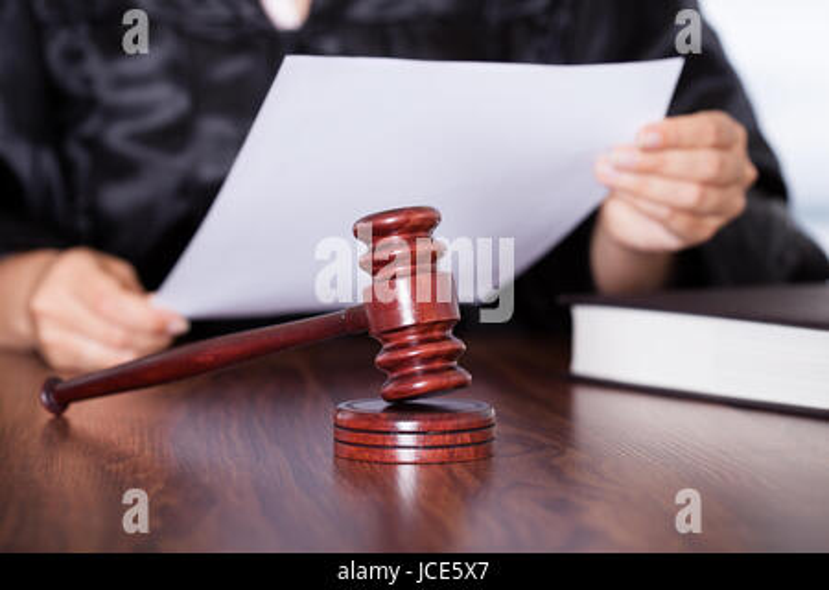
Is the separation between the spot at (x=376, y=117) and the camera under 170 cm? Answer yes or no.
yes

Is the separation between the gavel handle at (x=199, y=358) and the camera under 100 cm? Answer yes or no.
yes

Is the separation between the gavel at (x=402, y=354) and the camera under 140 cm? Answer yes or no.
yes

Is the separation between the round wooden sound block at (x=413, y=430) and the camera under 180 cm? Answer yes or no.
yes

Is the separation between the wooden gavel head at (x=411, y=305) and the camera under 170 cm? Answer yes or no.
yes

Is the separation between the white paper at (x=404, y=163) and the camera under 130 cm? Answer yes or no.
yes

